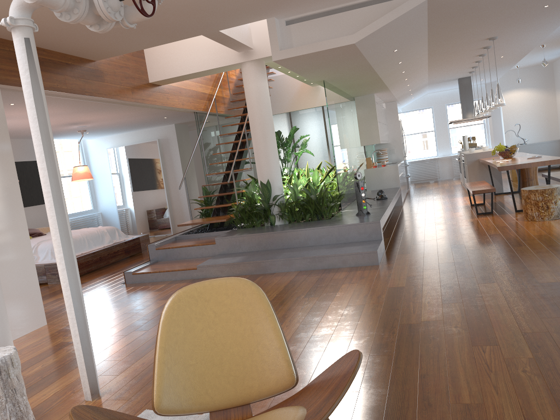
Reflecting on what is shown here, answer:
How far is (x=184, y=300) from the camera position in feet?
6.65

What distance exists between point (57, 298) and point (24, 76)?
3769mm

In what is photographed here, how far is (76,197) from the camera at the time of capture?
1068 centimetres

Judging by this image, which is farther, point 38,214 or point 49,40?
point 38,214

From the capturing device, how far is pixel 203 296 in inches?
80.8

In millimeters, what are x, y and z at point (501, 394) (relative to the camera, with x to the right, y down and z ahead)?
(1011, 844, 2216)

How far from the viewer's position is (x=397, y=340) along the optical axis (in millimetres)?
3008

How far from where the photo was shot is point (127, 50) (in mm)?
5498

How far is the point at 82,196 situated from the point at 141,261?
415 centimetres

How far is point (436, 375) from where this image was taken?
248 cm

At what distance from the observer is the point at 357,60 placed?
582 cm

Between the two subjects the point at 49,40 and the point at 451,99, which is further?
the point at 451,99

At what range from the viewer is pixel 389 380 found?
2505 mm

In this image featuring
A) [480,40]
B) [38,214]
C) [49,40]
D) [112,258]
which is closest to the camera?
[49,40]

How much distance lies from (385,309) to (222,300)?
1.90 m

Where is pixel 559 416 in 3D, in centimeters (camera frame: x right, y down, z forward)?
(114, 85, 198)

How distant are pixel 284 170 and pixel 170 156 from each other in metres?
2.75

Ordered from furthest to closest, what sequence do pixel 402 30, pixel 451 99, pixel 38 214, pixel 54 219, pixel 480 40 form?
pixel 451 99, pixel 38 214, pixel 480 40, pixel 402 30, pixel 54 219

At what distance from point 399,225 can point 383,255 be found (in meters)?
2.05

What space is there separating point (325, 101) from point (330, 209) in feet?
15.4

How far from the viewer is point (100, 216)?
11.2 meters

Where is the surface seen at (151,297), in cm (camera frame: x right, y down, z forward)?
(-135, 92, 507)

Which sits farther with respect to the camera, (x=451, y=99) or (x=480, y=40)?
(x=451, y=99)
